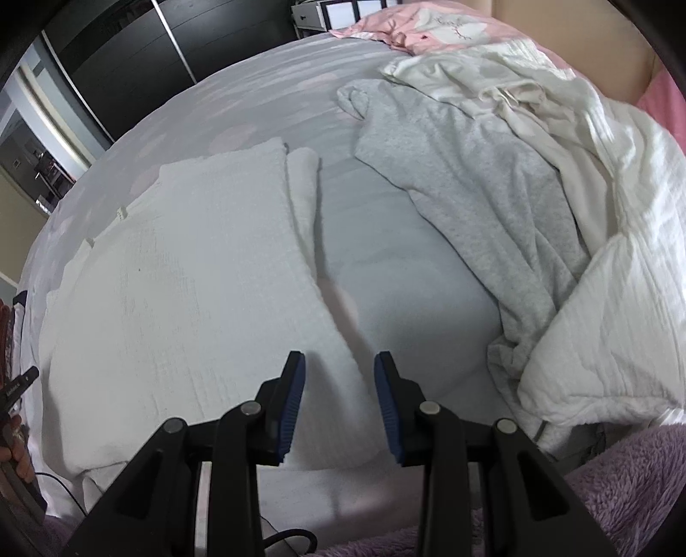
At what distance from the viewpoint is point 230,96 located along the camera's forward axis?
1.303 feet

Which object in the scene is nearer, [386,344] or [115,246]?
[386,344]

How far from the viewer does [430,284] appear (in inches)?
6.98

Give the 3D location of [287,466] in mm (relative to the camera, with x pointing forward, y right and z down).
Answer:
(133, -31, 109)

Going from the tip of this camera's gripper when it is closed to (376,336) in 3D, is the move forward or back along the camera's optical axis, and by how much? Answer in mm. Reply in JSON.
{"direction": "forward", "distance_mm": 37}

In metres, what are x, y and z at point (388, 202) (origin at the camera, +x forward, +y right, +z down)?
(0.212, 0.042, -0.073)

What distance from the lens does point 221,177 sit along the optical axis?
0.26m

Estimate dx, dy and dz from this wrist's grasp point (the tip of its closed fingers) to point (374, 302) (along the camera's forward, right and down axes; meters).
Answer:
(0.048, 0.023, -0.028)

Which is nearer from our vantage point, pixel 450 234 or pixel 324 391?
pixel 324 391

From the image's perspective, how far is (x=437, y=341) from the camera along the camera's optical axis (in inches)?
6.33

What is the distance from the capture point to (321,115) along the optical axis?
291 mm

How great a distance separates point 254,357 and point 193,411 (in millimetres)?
69

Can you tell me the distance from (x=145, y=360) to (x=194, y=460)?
0.18 meters

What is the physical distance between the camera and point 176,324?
19.3 centimetres

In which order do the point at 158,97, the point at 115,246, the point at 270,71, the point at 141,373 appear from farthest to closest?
the point at 158,97 → the point at 270,71 → the point at 115,246 → the point at 141,373

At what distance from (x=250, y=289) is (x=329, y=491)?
0.497ft

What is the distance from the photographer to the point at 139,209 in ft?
0.92

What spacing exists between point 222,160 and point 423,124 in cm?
23.2

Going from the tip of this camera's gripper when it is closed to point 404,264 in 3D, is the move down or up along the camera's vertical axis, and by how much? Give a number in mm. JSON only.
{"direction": "up", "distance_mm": 54}

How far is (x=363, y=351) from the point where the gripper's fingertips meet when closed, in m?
0.04

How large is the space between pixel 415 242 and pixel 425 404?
0.461ft

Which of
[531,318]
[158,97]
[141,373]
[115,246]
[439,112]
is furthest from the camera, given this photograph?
[158,97]

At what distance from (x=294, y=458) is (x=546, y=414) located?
0.491ft

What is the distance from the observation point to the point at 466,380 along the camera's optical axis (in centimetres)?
14.7

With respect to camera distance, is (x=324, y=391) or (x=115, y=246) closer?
(x=324, y=391)

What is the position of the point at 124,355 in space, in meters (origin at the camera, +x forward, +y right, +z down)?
(0.189, -0.211, 0.065)

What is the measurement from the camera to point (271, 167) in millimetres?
245
